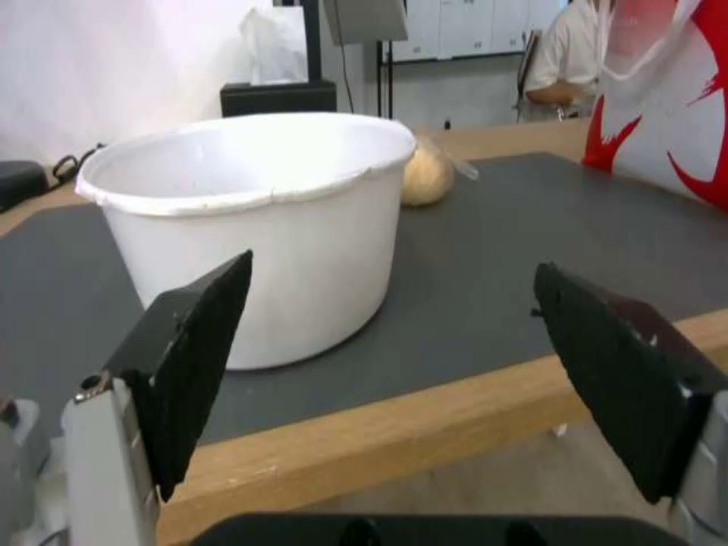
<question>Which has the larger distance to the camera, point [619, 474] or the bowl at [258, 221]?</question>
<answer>point [619, 474]</answer>
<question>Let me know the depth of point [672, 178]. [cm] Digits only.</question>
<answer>44.7</answer>
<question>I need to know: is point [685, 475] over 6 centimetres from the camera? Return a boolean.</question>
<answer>True</answer>
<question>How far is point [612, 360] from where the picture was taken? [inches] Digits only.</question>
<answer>3.6</answer>
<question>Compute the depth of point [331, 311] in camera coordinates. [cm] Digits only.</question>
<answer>22.6</answer>
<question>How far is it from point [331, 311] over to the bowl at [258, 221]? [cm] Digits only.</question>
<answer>6.6</answer>
